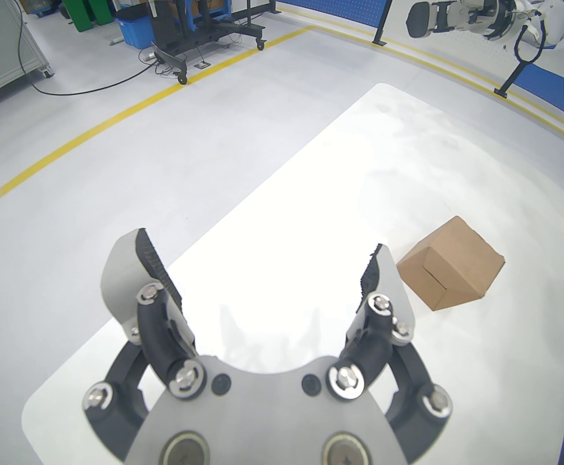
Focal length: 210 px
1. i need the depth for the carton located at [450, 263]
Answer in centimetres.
About 23.7 centimetres.
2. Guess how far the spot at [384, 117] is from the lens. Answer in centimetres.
I'd estimate 51.1 centimetres.
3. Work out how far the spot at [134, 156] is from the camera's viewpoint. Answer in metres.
Close to 1.259 metres.
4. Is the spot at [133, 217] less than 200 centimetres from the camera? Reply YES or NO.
YES
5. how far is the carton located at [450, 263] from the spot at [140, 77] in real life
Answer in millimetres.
It comes to 2447 millimetres.
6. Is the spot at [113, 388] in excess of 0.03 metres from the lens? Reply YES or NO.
YES
